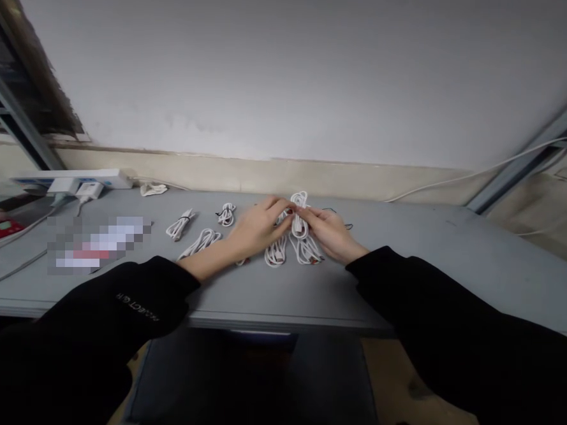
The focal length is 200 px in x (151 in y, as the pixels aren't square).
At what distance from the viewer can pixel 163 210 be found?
0.424 metres

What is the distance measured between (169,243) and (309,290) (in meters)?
0.251

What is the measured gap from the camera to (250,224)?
259 millimetres

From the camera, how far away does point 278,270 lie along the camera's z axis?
0.317m

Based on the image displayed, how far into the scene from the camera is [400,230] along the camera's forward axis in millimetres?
471

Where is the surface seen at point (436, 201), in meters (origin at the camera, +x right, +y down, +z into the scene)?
(0.427, -0.042, 0.623)

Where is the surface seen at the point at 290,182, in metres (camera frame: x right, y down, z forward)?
(0.015, -0.108, 0.544)

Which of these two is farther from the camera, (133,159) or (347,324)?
(133,159)

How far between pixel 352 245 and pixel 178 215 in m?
0.352

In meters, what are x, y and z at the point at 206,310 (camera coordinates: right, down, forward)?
(-0.096, 0.160, 0.243)

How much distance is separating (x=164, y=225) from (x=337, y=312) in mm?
355

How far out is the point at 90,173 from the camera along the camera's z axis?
42.9cm

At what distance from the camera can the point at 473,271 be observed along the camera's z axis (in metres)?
0.362

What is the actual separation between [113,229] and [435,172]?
72.7 centimetres

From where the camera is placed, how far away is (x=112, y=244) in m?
0.317

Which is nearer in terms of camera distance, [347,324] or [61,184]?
[347,324]

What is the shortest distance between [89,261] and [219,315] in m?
0.246

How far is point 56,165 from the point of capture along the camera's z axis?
1.462 feet

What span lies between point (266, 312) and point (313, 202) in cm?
36.9

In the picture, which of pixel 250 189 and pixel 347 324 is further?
pixel 250 189

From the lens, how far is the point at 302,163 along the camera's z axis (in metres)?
0.512
